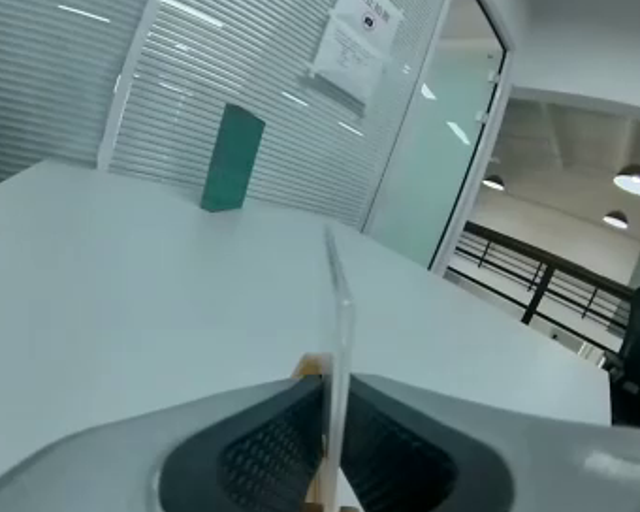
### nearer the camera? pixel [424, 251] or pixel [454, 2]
pixel [454, 2]

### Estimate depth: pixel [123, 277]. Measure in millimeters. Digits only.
289

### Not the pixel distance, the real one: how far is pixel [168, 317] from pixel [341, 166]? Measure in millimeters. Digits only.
1021

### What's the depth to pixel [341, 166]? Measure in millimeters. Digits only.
1154

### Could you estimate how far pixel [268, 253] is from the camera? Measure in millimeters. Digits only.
532

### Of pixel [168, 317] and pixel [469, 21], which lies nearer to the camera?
pixel [168, 317]

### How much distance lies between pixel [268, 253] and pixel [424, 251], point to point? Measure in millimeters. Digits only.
1633

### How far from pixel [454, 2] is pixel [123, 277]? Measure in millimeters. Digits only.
1962

